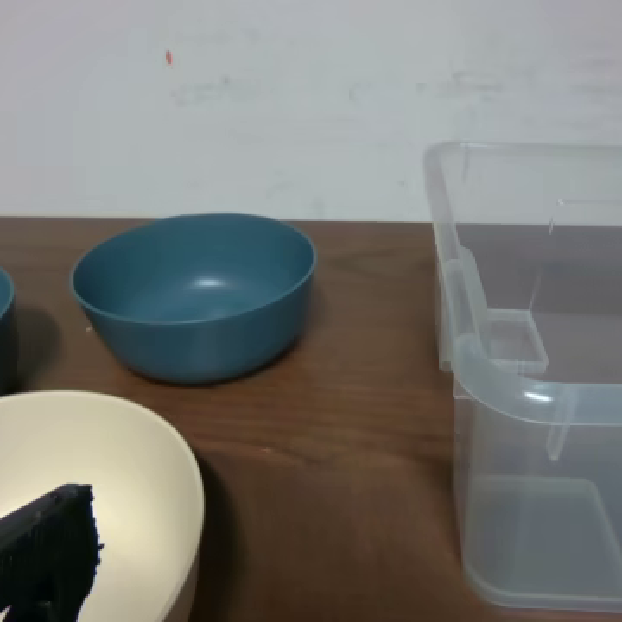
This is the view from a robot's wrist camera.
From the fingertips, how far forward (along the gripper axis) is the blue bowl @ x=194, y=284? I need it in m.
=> about 0.360m
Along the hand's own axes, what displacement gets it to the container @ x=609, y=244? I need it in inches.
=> right by 7.3in / down by 2.5in / forward by 12.5in
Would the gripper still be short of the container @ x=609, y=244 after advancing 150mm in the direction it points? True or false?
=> true
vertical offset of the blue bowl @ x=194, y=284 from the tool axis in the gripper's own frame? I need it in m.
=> down by 0.113m
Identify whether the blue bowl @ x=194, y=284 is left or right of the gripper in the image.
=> left
